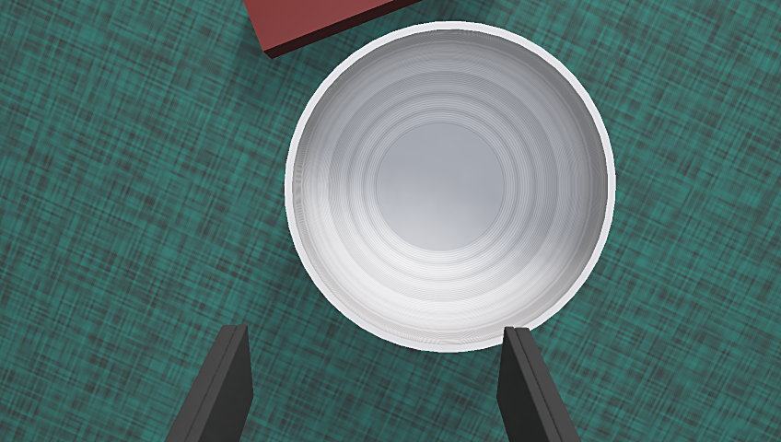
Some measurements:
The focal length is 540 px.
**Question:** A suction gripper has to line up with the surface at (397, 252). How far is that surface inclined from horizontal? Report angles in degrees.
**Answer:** 32

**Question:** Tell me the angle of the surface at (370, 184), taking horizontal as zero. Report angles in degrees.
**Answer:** 32

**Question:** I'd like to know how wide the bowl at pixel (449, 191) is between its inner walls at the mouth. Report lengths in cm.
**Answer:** 11.5

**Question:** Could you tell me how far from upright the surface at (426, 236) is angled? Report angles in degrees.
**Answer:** 90

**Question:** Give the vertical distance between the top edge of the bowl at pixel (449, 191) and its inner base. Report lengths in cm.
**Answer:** 4.3

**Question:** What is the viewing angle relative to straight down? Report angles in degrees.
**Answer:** 5

